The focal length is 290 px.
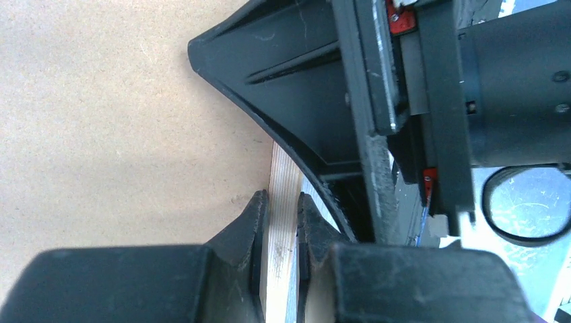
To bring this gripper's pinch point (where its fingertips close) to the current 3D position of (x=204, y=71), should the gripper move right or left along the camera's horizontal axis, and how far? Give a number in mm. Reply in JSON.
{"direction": "left", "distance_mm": 31}

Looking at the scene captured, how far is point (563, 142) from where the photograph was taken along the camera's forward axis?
0.310 ft

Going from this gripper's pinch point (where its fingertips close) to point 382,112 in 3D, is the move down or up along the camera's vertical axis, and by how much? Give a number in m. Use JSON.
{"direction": "up", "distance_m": 0.032}

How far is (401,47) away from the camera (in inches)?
3.62

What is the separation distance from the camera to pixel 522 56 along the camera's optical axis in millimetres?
92

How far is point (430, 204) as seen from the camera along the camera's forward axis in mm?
110

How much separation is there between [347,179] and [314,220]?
0.018 m

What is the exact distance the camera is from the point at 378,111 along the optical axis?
78 mm

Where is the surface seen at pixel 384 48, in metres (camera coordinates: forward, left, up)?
(0.077, -0.026, 0.030)

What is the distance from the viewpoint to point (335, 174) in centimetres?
10.2

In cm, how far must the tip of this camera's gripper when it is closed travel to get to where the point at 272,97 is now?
5.9

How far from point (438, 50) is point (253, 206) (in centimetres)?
8.3

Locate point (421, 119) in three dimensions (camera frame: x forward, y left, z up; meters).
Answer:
(0.103, -0.049, 0.016)

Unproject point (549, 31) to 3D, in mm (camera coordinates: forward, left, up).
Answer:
(90, -82, 41)

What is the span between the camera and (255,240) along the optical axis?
8.7cm

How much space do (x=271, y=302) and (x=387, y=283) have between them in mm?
156

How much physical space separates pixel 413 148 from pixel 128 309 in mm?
106

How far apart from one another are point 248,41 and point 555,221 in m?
0.662

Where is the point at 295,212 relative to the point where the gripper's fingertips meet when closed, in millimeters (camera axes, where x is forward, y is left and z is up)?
(0, -8, -7)

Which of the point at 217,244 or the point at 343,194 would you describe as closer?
the point at 217,244

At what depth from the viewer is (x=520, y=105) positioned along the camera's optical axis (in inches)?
3.70

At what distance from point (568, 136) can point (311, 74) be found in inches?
3.35

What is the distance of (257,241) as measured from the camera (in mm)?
89
